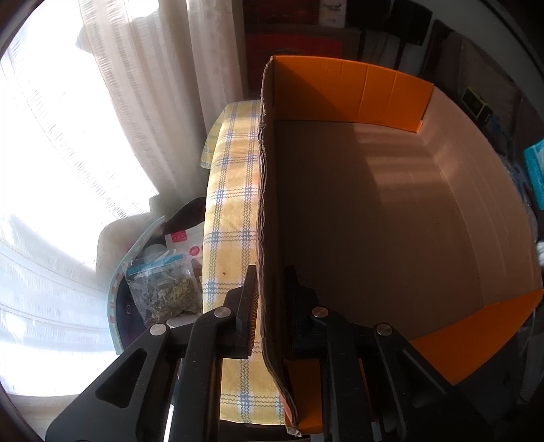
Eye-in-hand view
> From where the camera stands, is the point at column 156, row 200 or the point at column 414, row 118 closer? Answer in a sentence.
Weighing the point at column 156, row 200 against the point at column 414, row 118 for camera distance, the nearer is the point at column 414, row 118.
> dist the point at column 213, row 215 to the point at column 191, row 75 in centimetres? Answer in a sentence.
From the point at column 213, row 215 to the point at column 191, row 75 it is 27.5 centimetres.
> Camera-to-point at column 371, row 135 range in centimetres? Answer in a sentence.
The point at column 371, row 135 has a depth from the camera of 25.3 centimetres.
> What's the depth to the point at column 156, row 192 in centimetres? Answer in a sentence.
From the lens, the point at column 156, row 192 is about 41.3 centimetres away.
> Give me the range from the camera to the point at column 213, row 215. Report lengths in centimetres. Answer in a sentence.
Seen from the camera, the point at column 213, row 215 lies at a depth of 21.1 centimetres.
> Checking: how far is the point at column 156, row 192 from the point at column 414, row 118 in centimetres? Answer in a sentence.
The actual distance between the point at column 156, row 192 and the point at column 414, row 118 is close to 51.4 centimetres.
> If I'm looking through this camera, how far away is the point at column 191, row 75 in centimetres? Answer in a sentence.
In camera coordinates, the point at column 191, row 75 has a depth of 28.9 centimetres.
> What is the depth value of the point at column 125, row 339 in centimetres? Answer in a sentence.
From the viewpoint of this photo, the point at column 125, row 339 is 29.5 centimetres away.
